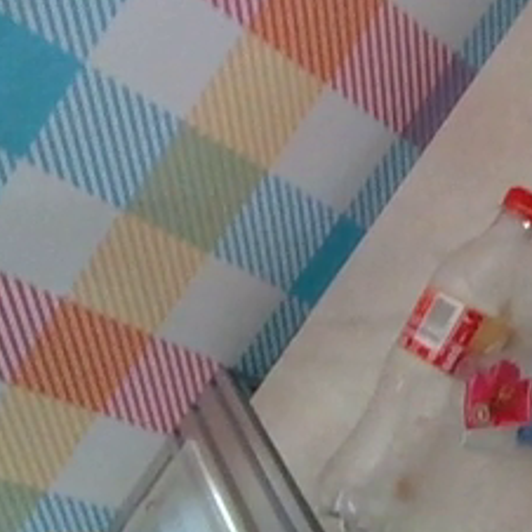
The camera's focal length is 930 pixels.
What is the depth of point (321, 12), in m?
0.74
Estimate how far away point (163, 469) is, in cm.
83.5
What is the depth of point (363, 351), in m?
0.71
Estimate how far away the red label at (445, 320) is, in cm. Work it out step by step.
Real size: about 4.0 cm
Edges: (425, 358), (457, 300)
Size in the image = sqrt((457 - 425)^2 + (358 - 300)^2) = 66 px
Distance from the camera = focal length * real size / size in the image = 930 * 4.0 / 66 = 56.4 cm
